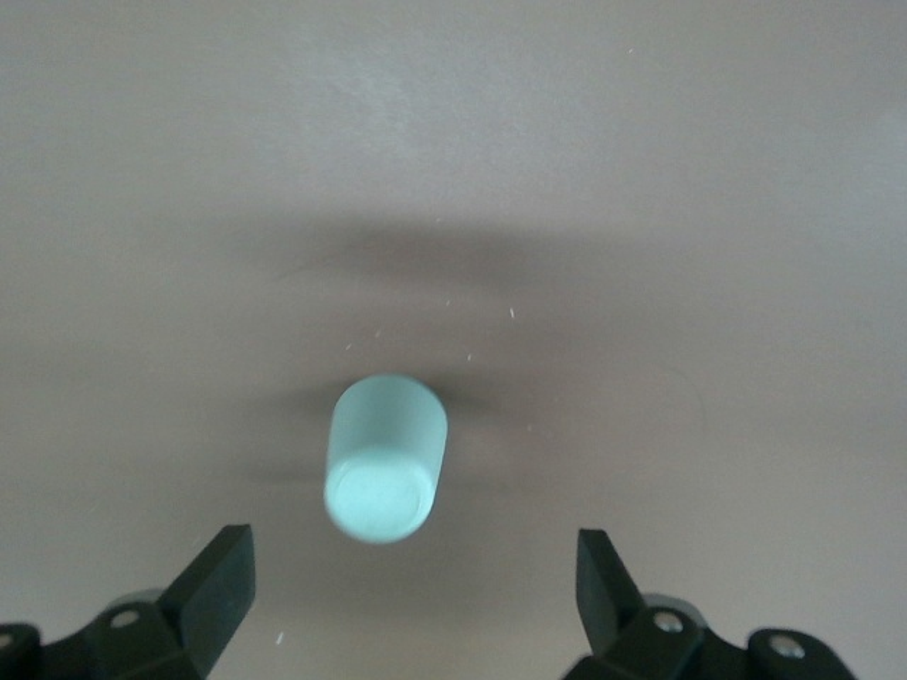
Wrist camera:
Operator: For this image, determine the depth of the cup. Reply in plain English.
Robot: Approximately 27.4 cm.
Operator: In this wrist-cam shot, is the cup on the left or the right side of the fingers? Reply in plain English.
Robot: Pretty sure it's left.
